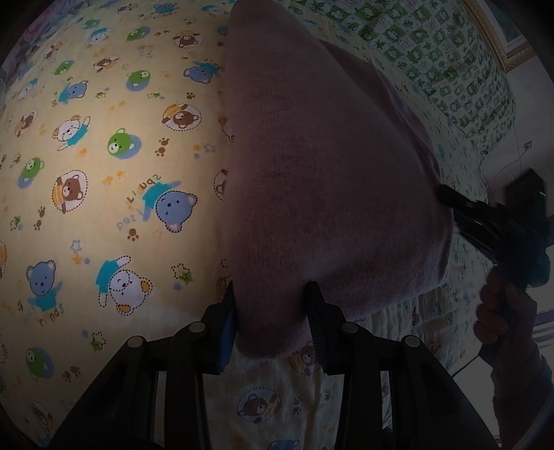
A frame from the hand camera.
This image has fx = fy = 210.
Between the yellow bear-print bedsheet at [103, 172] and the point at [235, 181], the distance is 3.8 inches.
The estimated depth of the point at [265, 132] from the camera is 3.5 inches.
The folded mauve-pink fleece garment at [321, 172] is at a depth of 3.6 inches.
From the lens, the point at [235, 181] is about 3.8 inches away.
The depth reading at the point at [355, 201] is 4.0 inches.
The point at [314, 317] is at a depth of 3.5 inches.
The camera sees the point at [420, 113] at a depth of 12.4 inches.
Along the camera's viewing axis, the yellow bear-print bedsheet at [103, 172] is 4.1 inches out.
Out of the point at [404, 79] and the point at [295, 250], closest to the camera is the point at [295, 250].
